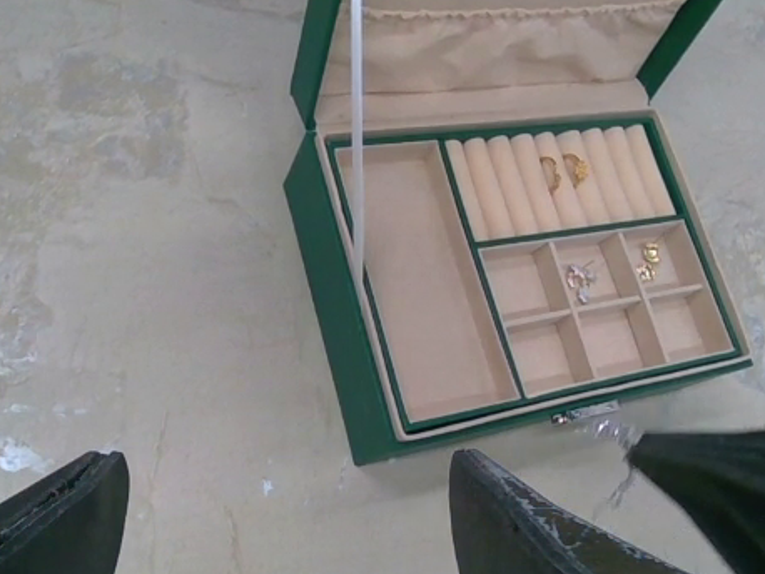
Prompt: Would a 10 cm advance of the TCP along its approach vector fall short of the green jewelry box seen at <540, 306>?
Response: Yep

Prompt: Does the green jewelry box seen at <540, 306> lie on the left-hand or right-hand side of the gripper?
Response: I'd say right.

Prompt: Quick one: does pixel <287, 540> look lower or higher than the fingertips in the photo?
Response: Pixel <287, 540> is lower in the photo.

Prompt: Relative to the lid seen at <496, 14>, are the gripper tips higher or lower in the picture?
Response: In the picture, the gripper tips appear lower than the lid seen at <496, 14>.

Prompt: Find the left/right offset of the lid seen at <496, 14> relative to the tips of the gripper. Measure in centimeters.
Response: 9.6 cm right, roughly.

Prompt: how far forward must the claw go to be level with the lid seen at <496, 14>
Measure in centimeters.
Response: That'd be 28.7 cm.

